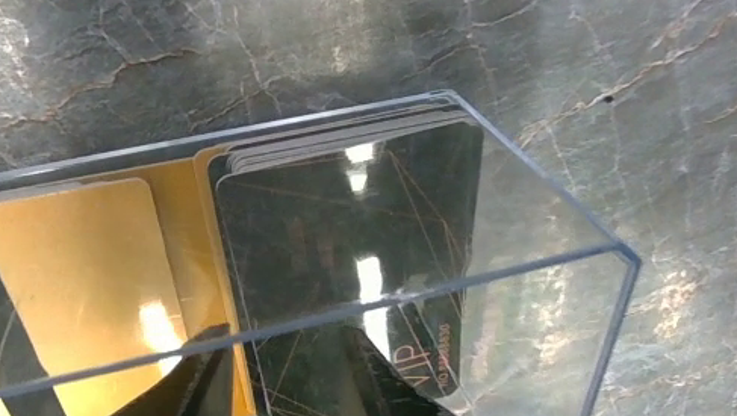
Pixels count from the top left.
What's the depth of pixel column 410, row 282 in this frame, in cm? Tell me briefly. 14.8 centimetres from the camera.
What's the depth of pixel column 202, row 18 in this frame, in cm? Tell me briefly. 12.6 centimetres from the camera.
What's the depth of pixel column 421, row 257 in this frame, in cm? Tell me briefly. 14.8 centimetres from the camera.
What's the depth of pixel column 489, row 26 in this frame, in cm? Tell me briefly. 14.8 centimetres from the camera.
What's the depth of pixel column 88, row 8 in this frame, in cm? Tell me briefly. 11.8 centimetres from the camera.
